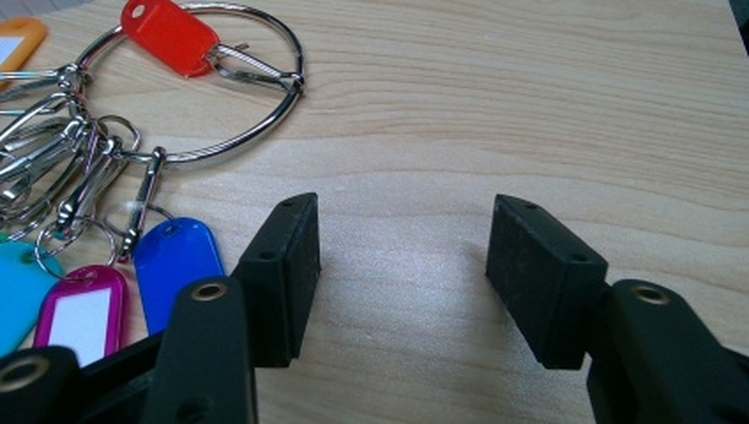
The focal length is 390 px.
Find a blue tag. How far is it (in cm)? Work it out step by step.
Location: (175, 253)
Opposite edges: (138, 283), (220, 260)
Size in pixels = √((220 − 138)² + (283 − 260)²) = 85 px
Real size ≈ 2.2 cm
Distance = focal length × real size ÷ size in pixels = 390 × 2.2 ÷ 85 = 10.1 cm
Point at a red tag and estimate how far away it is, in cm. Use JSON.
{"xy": [163, 27], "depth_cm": 15.0}
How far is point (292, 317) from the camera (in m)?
0.072
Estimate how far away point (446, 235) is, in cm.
11.6
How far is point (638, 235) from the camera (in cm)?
11.8
